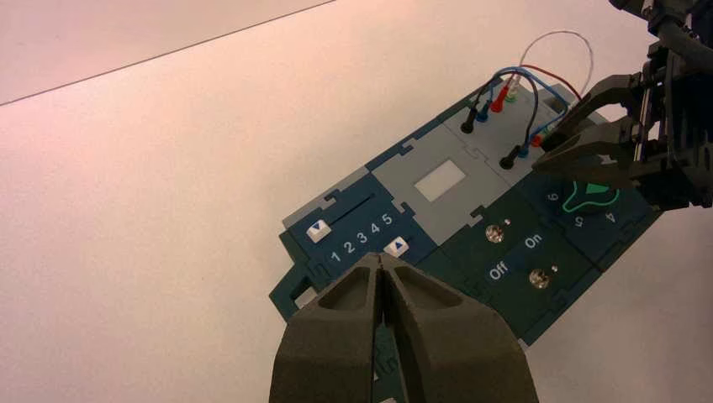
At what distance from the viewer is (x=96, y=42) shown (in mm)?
484

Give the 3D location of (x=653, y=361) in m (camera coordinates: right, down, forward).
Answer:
(0.276, 0.147, 0.334)

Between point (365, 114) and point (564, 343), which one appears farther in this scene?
point (365, 114)

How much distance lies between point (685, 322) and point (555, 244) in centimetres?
15.8

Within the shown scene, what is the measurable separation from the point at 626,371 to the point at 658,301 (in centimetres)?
8.2

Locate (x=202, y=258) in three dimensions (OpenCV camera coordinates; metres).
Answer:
(-0.161, 0.058, 0.381)

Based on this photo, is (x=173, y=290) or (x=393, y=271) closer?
(x=393, y=271)

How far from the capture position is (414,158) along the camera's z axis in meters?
0.369

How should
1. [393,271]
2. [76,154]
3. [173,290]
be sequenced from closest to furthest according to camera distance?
[393,271], [173,290], [76,154]

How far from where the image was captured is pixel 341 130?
1.467 ft

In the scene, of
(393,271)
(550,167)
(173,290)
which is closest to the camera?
(393,271)

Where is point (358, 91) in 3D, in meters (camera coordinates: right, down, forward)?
(0.004, -0.146, 0.474)

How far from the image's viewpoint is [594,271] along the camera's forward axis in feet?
1.047

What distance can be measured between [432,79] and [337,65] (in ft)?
0.422

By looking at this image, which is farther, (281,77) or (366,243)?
(281,77)

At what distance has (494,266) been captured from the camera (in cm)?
32.2

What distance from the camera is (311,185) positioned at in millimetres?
416

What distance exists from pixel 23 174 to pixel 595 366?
64.4 cm

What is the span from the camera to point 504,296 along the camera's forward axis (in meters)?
0.311

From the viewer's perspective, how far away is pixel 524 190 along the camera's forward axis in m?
0.353

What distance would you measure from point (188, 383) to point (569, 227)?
0.380 metres

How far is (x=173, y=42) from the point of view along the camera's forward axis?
0.524 meters

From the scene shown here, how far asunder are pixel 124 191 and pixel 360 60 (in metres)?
0.337
